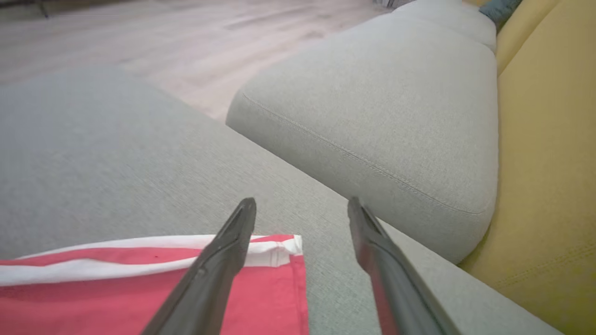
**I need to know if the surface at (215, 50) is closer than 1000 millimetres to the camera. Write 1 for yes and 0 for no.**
0

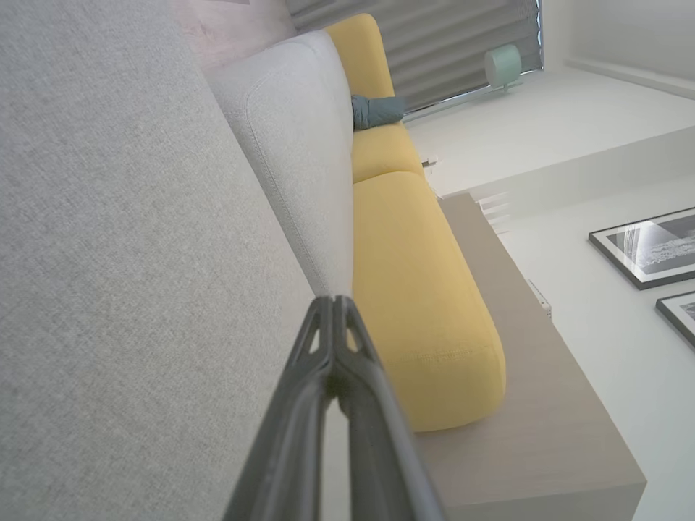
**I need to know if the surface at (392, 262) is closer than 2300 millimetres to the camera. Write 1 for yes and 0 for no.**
1

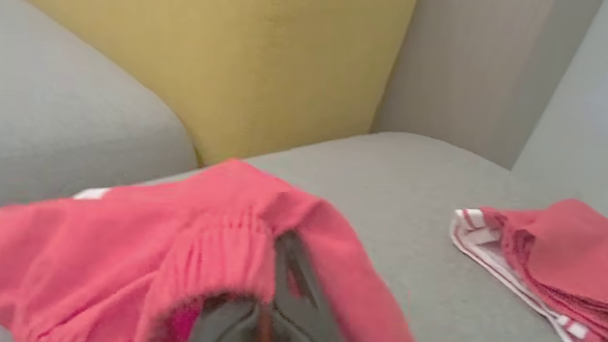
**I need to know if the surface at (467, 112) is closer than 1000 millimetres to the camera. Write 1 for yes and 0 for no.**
1

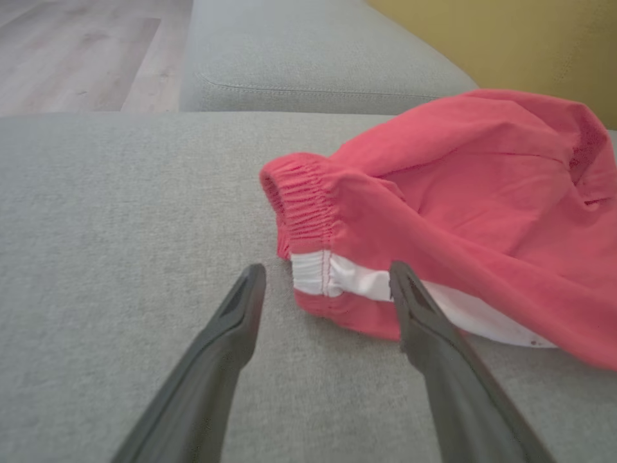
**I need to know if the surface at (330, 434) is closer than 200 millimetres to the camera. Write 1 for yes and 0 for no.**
1

